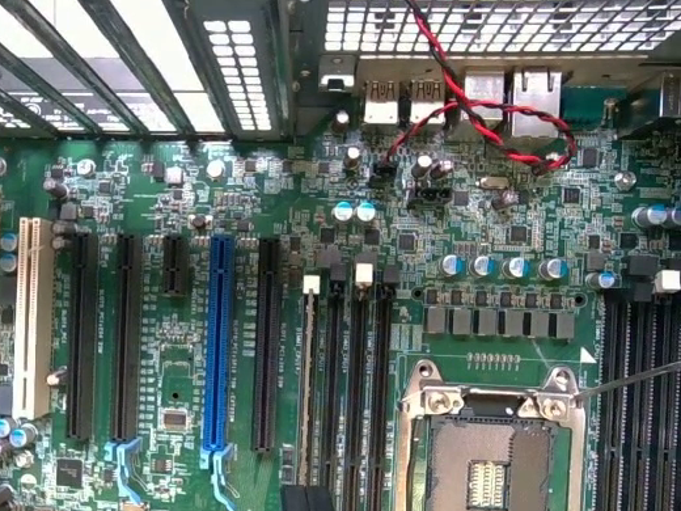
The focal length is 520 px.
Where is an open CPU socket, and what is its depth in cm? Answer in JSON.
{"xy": [491, 480], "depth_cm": 21.7}
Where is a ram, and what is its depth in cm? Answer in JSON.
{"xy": [308, 368], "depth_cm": 21.4}
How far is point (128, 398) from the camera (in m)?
0.225
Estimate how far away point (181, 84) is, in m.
0.175
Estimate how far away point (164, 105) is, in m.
0.191
